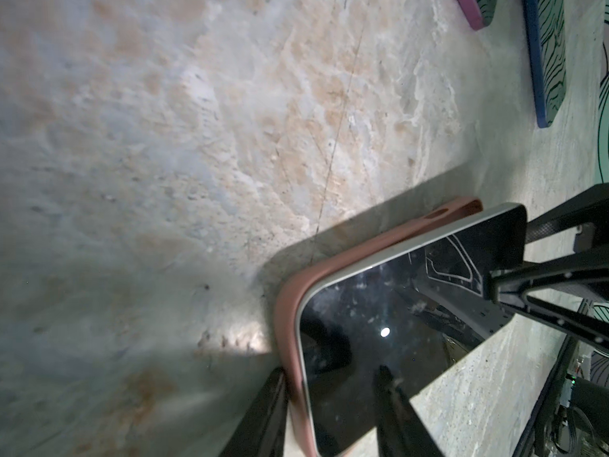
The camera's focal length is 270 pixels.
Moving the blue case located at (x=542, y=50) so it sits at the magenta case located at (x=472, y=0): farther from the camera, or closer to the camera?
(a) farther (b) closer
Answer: b
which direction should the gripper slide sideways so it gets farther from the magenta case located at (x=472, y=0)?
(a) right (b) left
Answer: b
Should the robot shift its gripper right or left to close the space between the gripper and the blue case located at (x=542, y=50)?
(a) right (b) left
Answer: a
